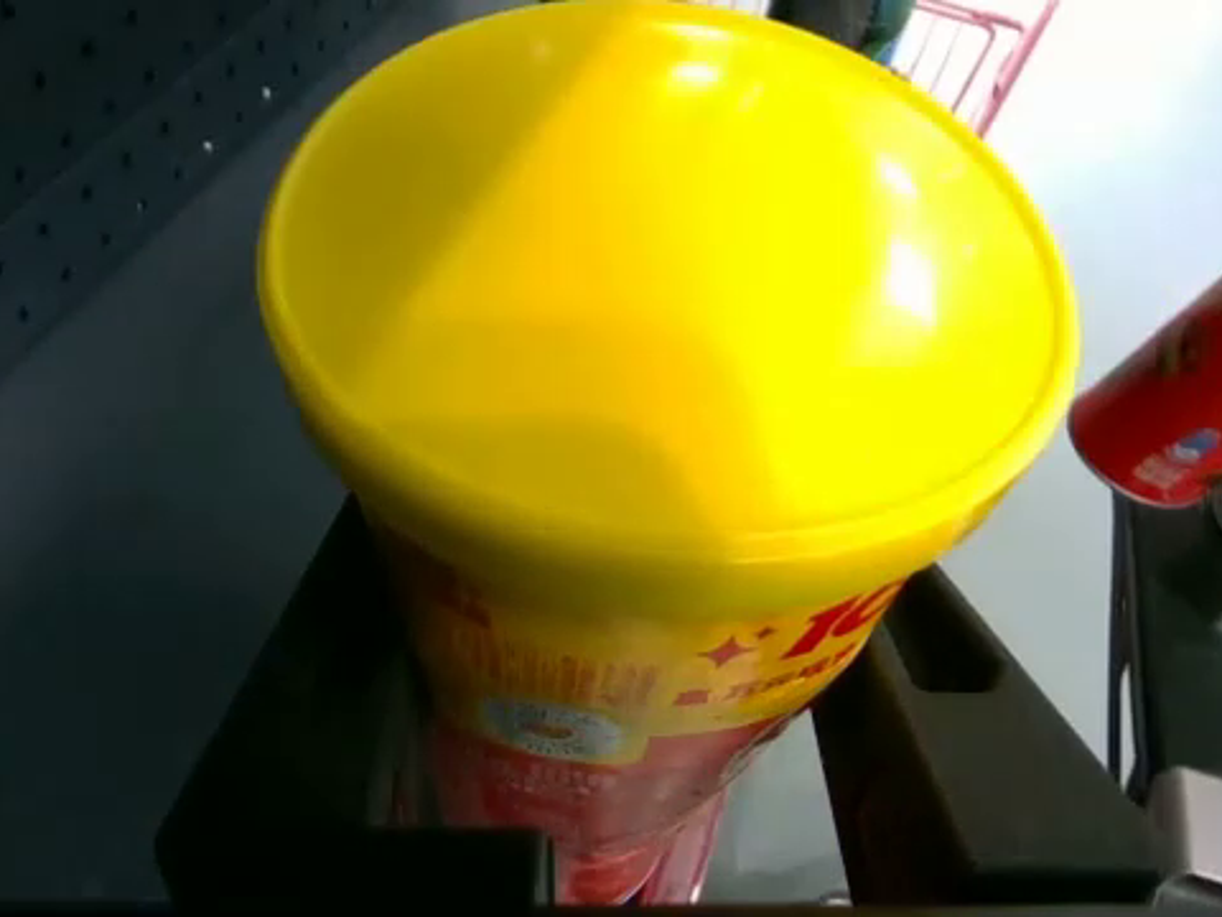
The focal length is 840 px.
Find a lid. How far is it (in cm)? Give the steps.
Position in the image: (673, 319)
Edge pixels: (263, 250), (1073, 309)
Apparent span = √((1073 - 263)² + (309 - 250)²) = 812 px
Real span ≈ 6.5 cm
Depth = focal length · real span / apparent span = 840 · 6.5 / 812 = 6.7 cm
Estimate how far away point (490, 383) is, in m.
0.060
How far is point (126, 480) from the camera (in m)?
0.307
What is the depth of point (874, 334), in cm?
6.5
